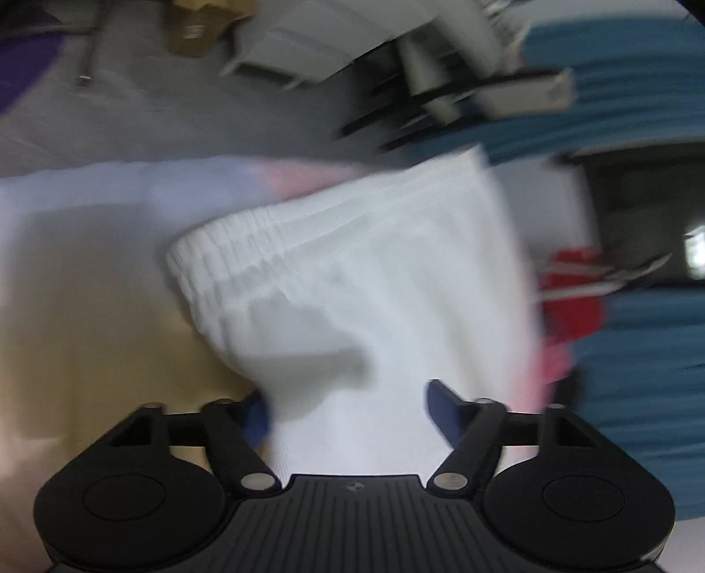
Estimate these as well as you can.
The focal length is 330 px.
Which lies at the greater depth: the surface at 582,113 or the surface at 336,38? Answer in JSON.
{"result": "surface at 582,113"}
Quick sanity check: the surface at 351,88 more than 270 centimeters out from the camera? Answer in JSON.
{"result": false}
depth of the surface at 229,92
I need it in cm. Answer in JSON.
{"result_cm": 92.1}
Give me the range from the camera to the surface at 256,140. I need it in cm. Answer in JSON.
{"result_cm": 100.8}
